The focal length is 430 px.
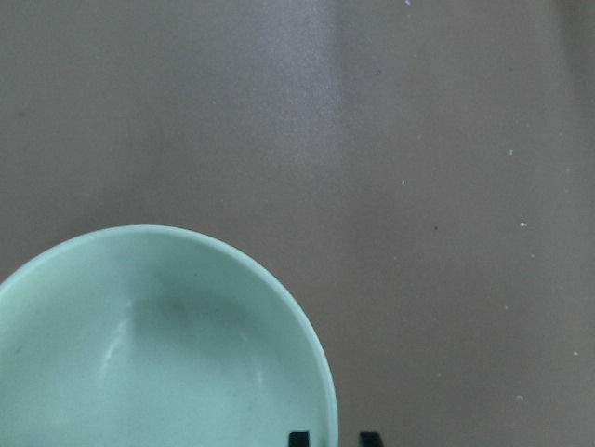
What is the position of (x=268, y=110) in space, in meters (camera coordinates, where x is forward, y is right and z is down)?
(0.219, -0.016, -0.057)

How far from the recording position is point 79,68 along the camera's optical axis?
0.222 metres

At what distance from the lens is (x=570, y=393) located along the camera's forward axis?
0.197 meters

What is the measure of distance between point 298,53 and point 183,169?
8.5 centimetres

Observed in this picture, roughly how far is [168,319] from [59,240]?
0.068 meters

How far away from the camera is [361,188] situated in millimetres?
212

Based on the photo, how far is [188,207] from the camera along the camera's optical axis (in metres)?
0.210

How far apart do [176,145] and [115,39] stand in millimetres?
67

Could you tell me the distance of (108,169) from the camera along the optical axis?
8.40 inches

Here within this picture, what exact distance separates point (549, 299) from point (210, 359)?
16.1 centimetres

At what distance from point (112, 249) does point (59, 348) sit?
0.180 ft

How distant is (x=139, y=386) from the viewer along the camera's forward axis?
19.0 cm

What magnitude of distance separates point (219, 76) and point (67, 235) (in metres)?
0.109

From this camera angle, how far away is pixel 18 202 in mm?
210

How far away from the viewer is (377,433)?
19.4 centimetres

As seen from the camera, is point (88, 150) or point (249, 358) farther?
point (88, 150)

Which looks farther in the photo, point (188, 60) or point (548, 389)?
point (188, 60)

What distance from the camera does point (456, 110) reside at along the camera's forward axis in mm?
219

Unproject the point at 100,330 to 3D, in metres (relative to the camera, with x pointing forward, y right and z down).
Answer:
(0.186, -0.086, 0.047)

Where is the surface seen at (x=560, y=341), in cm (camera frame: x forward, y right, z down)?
(20.1, 12.3, 5.6)

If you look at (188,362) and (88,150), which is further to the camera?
(88,150)
